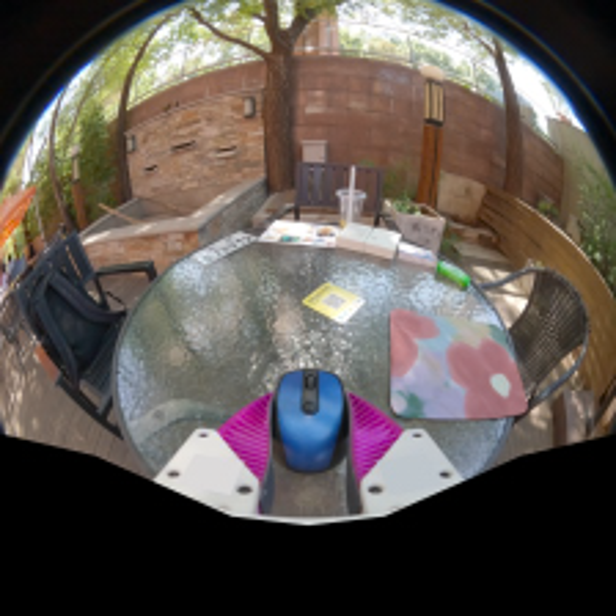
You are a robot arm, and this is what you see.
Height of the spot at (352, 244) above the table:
16 mm.
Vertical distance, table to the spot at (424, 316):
0 mm.
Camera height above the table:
273 mm.
